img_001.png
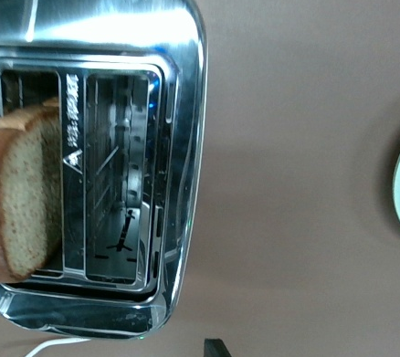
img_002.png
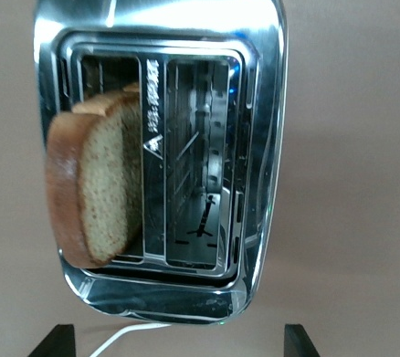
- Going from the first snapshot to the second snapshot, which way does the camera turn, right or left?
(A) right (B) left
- B
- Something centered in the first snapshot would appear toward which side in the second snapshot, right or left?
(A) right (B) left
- A
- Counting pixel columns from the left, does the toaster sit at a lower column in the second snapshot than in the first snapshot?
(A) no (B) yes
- A
